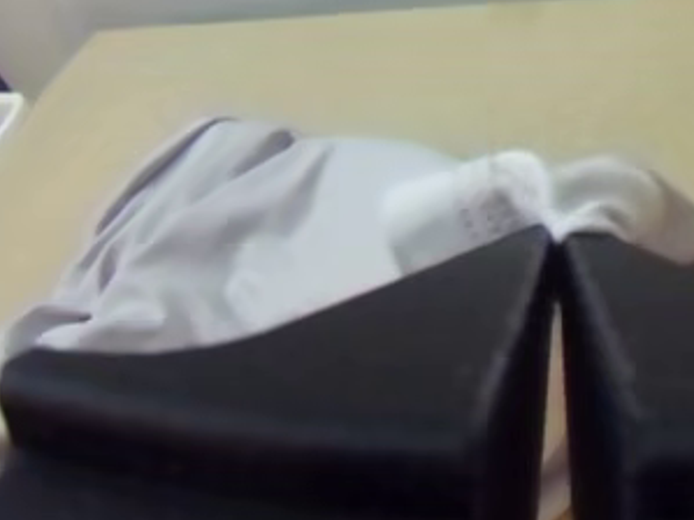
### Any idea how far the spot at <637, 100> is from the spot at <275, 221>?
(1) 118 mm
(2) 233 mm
(2) 233 mm

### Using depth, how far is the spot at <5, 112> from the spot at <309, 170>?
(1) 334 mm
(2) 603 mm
(2) 603 mm

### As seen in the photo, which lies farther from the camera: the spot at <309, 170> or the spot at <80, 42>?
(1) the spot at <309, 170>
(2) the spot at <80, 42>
(2) the spot at <80, 42>

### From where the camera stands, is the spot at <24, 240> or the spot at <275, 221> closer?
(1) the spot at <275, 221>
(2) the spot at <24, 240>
(1) the spot at <275, 221>

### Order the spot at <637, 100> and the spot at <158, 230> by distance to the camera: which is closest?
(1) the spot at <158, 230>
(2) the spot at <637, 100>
(2) the spot at <637, 100>

